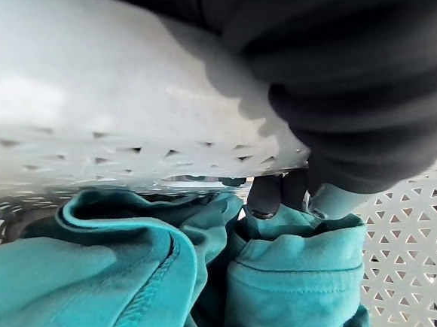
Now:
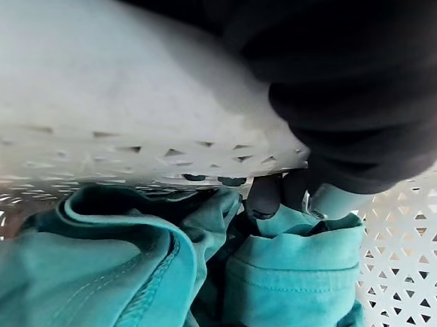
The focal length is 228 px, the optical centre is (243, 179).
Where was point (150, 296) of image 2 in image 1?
moved
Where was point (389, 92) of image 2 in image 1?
on the gripper
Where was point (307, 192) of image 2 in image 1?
on the gripper
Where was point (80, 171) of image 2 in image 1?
moved
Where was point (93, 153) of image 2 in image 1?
moved
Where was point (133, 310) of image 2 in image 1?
moved
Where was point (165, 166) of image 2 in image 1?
moved
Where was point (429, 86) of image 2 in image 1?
on the gripper
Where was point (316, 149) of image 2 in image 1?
on the gripper
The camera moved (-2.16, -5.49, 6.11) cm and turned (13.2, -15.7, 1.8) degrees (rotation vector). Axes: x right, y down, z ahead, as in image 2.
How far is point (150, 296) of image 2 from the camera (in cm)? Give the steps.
Match in image 1: it moved, so can't triangulate
Depth: about 9.4 cm
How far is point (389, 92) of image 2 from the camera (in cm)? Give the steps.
Match in image 1: it moves with the camera, so can't triangulate
Depth: about 4.5 cm
